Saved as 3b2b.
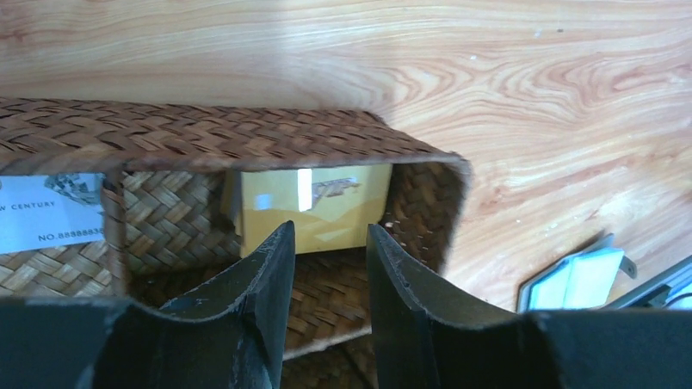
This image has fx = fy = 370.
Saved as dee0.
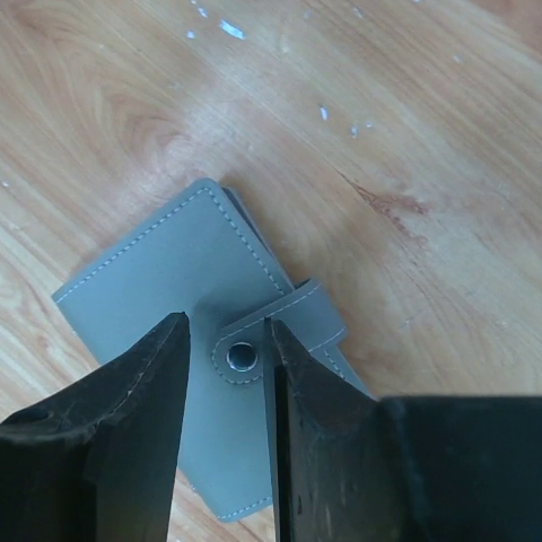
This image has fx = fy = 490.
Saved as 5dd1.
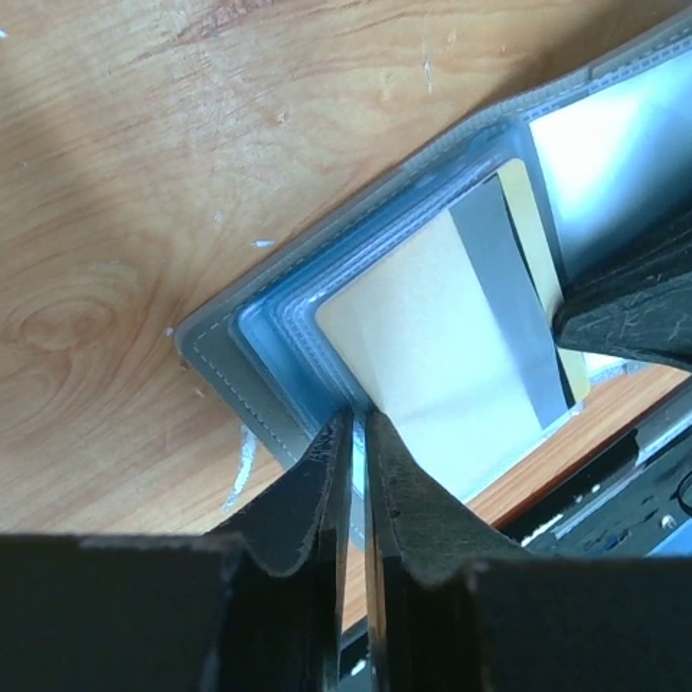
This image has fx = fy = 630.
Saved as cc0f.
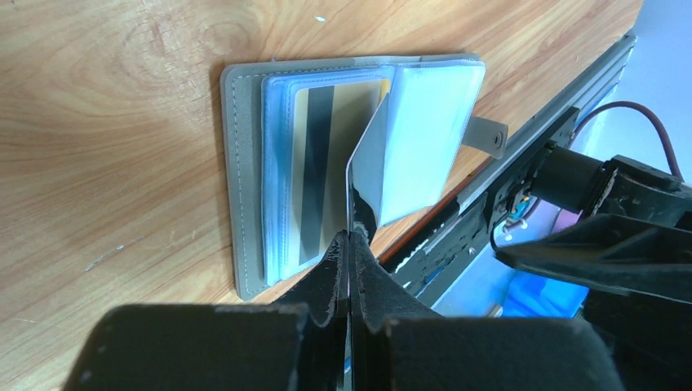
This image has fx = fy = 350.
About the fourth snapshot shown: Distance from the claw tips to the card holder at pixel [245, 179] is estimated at 1.9 inches.
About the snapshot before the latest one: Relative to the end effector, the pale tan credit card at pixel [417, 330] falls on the right.
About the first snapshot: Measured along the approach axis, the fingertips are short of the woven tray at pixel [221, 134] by 1.1 inches.
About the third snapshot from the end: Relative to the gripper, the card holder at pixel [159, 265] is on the left.
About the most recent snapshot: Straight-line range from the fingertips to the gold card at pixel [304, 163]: 1.5 inches.
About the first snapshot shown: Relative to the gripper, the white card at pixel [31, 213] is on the left.
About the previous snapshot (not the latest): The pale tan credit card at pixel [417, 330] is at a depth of 5.5 inches.
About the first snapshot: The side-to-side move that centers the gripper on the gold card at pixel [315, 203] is 0.3 inches to the left.
